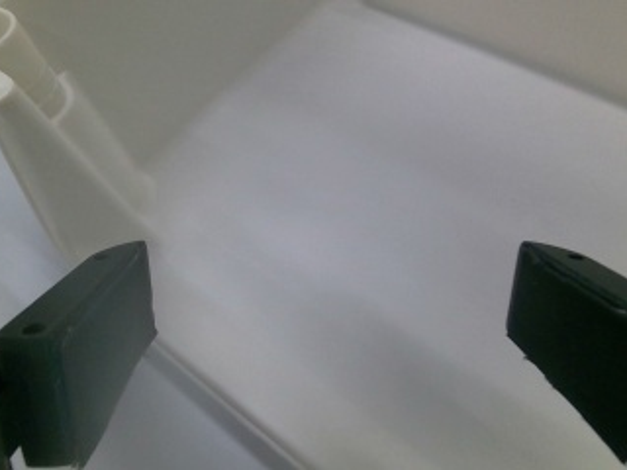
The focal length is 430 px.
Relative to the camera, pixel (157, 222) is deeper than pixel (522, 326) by 7.3 cm.
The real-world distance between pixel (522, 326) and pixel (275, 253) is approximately 9.1 cm.
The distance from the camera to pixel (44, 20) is 11.3 cm.
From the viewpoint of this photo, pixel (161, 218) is 16.7 cm away.
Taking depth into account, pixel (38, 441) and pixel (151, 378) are 8.4 cm apart.
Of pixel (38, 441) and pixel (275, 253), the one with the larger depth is pixel (275, 253).
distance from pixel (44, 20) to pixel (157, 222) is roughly 7.7 cm
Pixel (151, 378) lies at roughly 14.0 cm from the camera.
